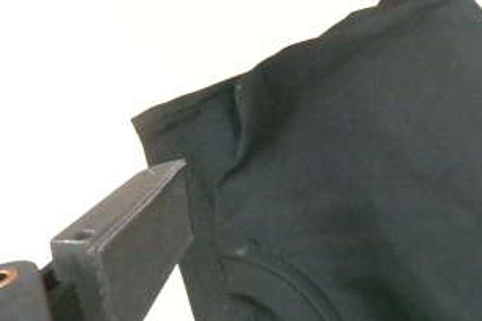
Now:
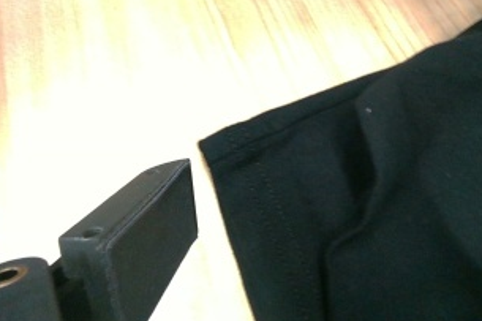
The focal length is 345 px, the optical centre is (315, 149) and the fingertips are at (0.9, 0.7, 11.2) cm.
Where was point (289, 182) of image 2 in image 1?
[196, 143]
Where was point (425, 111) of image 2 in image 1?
[286, 89]
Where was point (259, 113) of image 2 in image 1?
[176, 97]
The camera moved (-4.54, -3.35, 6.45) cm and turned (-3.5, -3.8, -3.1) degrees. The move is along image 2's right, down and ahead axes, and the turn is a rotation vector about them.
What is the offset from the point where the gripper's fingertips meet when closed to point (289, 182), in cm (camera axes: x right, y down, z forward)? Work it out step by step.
Match in image 1: (196, 143)
Lens distortion: small
With the camera's turn undone = (196, 143) rotated by (3.5, 3.8, 3.1) degrees = (222, 116)
Disparity in x = 222 - 289 = -67 px
Pixels from centre = 222 - 315 = -93 px
Depth = (focal length × move right - pixels from centre × move ahead) / disparity = (345 × (-4.54) - (-93) × 6.45) / (-67) = (-1566.3 - (-599.85)) / (-67) = -966.45 / (-67) = 14.4 cm
Right of the camera = (x - centre x) × depth / focal length = (289 - 315) × 14.4 / 345 = -1.1 cm
Down from the camera = (y - centre y) × depth / focal length = (182 - 149) × 14.4 / 345 = 1.4 cm
From the fingertips = (right, down, depth) - fingertips = (-1.1, 1.4, 14.4) - (0.9, 0.7, 11.2) = (-2.0, 0.7, 3.2) cm
Between the fingers? no
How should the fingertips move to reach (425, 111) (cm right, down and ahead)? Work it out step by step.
Match in image 1: (286, 89)
Lens distortion: small
With the camera's turn undone = (286, 89) rotated by (3.5, 3.8, 3.1) degrees = (313, 66)
Disparity in x = 313 - 425 = -112 px
Pixels from centre = 313 - 315 = -2 px
Depth = (focal length × move right - pixels from centre × move ahead) / disparity = (345 × (-4.54) - (-2) × 6.45) / (-112) = (-1566.3 - (-12.9)) / (-112) = -1553.4 / (-112) = 13.9 cm
Right of the camera = (x - centre x) × depth / focal length = (425 - 315) × 13.9 / 345 = 4.4 cm
Down from the camera = (y - centre y) × depth / focal length = (111 - 149) × 13.9 / 345 = -1.5 cm
From the fingertips = (right, down, depth) - fingertips = (4.4, -1.5, 13.9) - (0.9, 0.7, 11.2) = (3.5, -2.2, 2.7) cm
Between the fingers? no
